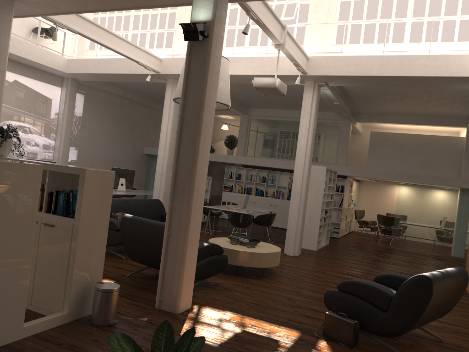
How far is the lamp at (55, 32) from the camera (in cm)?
929.0
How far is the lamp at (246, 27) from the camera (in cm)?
732.9
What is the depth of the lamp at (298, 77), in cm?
1056.3
